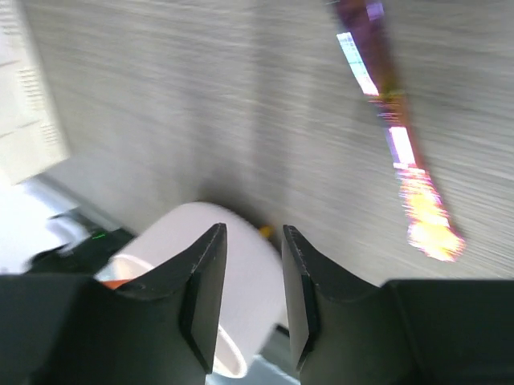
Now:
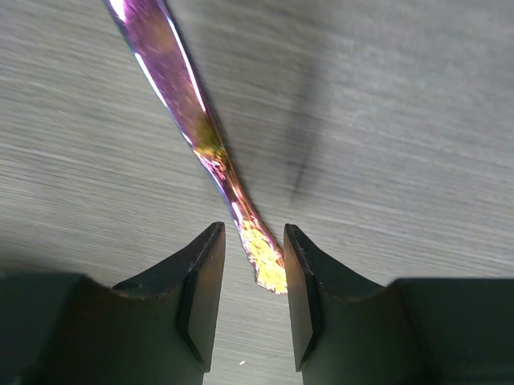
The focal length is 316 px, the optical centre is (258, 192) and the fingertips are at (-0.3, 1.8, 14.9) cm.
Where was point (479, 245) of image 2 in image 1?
out of view
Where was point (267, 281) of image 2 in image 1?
[425, 241]
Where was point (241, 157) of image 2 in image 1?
[415, 103]
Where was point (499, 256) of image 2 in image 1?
out of view
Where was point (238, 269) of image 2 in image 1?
[395, 225]
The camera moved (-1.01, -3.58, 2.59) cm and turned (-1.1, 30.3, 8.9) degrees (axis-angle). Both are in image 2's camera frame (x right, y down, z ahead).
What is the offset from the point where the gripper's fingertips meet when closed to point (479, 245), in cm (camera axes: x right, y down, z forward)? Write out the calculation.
Same point in image 1: out of view, so can't triangulate
Depth ≈ 16.5 cm
Right of the camera ≈ 11.7 cm
Down from the camera ≈ 2.8 cm
From the fingertips = (right, down, depth) - fingertips = (11.7, 2.8, 16.5) - (-0.3, 1.8, 14.9) = (12.0, 1.0, 1.6) cm
Between the fingers? no
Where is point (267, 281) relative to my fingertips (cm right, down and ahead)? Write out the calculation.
Same point in image 1: (425, 241)
Lens distortion: small
Corrected for the turn = (425, 241) rotated by (1.1, -30.3, -8.9) degrees = (249, 218)
Parallax in y = 218 - 281 = -63 px
Pixels from centre = 218 - 192 = 26 px
Depth = (focal length * move down - pixels from centre * move ahead) / parallax = (316 * (-3.58) - 26 * 2.59) / (-63) = (-1131.28 - 67.34) / (-63) = -1198.62 / (-63) = 19.0 cm
Right of the camera = (x - centre x) * depth / focal length = (267 - 258) * 19.0 / 316 = 0.5 cm
Down from the camera = (y - centre y) * depth / focal length = (281 - 192) * 19.0 / 316 = 5.4 cm
From the fingertips = (right, down, depth) - fingertips = (0.5, 5.4, 19.0) - (-0.3, 1.8, 14.9) = (0.8, 3.6, 4.1) cm
Between the fingers? no
